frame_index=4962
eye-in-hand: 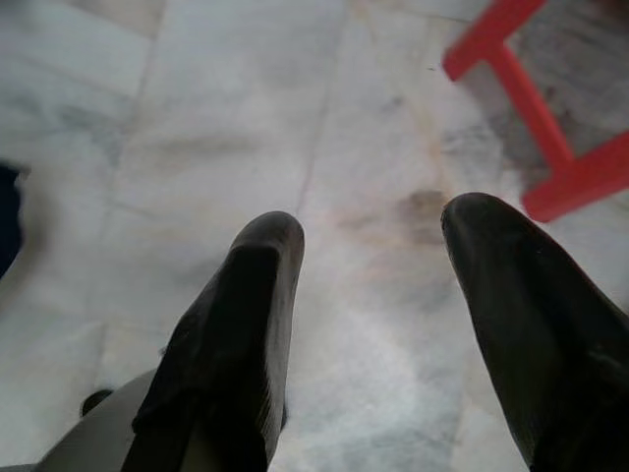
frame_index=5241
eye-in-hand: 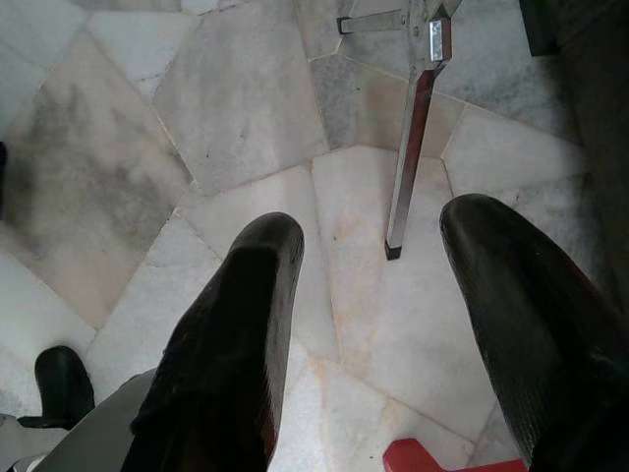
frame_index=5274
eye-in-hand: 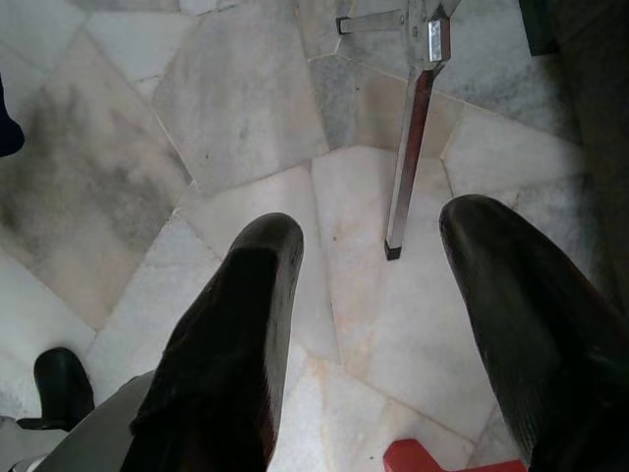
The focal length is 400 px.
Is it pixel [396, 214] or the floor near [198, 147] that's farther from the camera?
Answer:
The floor near [198, 147] sits farther back.
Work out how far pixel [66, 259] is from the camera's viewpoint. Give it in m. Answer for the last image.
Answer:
Roughly 0.648 m.
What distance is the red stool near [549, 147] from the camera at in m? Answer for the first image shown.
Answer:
Roughly 0.589 m from the viewpoint.
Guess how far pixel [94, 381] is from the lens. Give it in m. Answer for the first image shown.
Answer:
About 0.641 m.
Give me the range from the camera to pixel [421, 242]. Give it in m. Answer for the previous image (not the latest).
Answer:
0.684 m from the camera.
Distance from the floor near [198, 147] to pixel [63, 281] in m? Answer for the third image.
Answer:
Roughly 0.311 m in a straight line.
